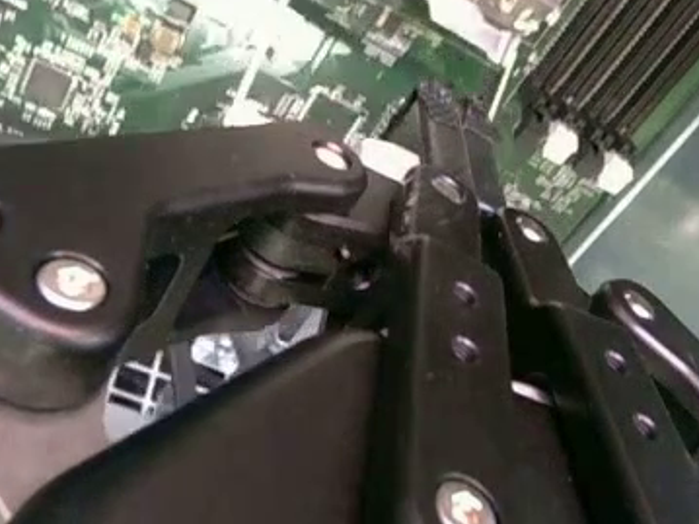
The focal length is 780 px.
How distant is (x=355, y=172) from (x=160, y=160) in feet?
0.115

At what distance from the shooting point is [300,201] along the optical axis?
108 mm

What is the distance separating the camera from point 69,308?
6.8cm

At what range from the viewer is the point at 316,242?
0.110 meters

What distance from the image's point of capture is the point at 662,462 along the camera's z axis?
0.267ft

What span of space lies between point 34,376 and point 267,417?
2.0cm

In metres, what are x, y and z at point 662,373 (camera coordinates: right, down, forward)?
(0.044, 0.015, 0.108)

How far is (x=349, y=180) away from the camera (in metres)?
0.117

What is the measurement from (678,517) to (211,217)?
0.198 ft

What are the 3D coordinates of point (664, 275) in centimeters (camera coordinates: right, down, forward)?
(8.6, 0.4, 20.9)

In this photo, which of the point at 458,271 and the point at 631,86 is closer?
the point at 458,271

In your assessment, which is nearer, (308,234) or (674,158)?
(308,234)

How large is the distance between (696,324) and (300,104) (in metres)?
0.121

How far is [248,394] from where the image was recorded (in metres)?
0.074

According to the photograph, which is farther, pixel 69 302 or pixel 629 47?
pixel 629 47

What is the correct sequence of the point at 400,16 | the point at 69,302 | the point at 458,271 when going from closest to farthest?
the point at 69,302
the point at 458,271
the point at 400,16

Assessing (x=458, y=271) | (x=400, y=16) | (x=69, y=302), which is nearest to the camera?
(x=69, y=302)

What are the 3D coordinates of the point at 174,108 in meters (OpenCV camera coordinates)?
(-0.050, -0.044, 0.221)

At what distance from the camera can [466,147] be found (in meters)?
0.149

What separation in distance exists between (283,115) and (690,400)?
0.148 meters

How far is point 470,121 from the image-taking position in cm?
15.8

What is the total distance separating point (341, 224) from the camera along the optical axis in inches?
4.48

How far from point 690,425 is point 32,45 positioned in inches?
7.33
